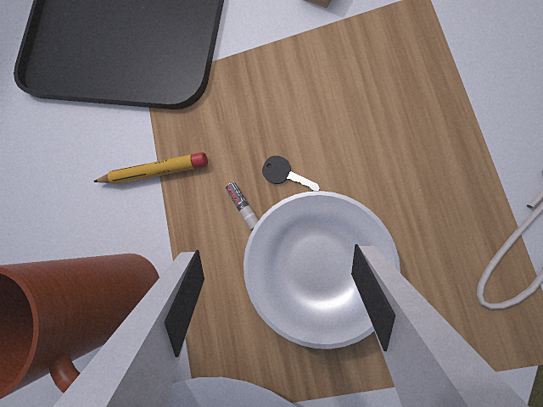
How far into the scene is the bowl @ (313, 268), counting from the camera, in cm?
Close to 20.5 cm.
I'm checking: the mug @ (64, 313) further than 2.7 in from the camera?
yes
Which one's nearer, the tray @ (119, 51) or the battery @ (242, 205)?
That would be the battery.
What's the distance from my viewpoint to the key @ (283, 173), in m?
I'd estimate 0.219 m.
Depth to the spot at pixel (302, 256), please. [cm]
That's 20.7 cm.
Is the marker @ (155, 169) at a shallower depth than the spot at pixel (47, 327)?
no
